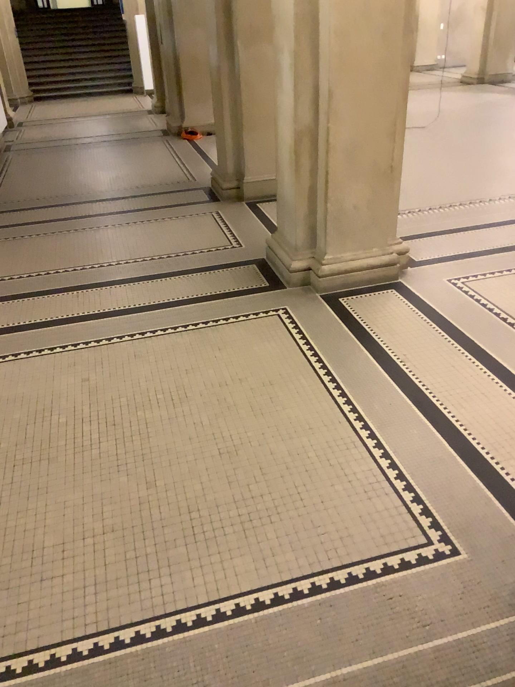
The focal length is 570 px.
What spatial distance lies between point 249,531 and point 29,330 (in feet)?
8.71

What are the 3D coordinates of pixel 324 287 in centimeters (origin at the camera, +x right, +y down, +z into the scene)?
(56, -40, 469)

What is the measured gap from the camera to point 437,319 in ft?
13.8

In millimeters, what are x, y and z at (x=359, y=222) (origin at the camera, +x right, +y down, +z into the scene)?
(827, -908, 4543)

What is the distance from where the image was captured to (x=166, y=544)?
2541 mm

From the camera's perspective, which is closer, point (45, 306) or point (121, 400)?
point (121, 400)

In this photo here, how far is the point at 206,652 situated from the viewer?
209cm

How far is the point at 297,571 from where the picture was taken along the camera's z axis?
2385mm

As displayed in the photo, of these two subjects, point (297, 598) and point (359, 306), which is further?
point (359, 306)

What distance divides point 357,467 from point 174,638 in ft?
4.02

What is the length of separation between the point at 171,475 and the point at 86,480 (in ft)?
1.45

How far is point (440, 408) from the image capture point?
328cm

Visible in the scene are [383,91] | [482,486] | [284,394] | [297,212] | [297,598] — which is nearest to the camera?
[297,598]

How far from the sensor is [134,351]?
4.04 metres

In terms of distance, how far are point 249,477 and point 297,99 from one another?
9.18 feet

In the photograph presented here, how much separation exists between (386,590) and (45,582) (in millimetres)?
1418

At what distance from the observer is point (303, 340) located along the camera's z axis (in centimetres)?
403

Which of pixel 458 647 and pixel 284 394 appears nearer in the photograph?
pixel 458 647

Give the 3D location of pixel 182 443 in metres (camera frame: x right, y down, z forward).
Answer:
(-0.41, 0.59, 3.14)

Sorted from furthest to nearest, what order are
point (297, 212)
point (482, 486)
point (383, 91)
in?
point (297, 212)
point (383, 91)
point (482, 486)

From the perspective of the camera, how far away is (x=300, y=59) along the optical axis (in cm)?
403

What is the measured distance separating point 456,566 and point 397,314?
88.8 inches

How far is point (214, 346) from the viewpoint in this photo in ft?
13.3
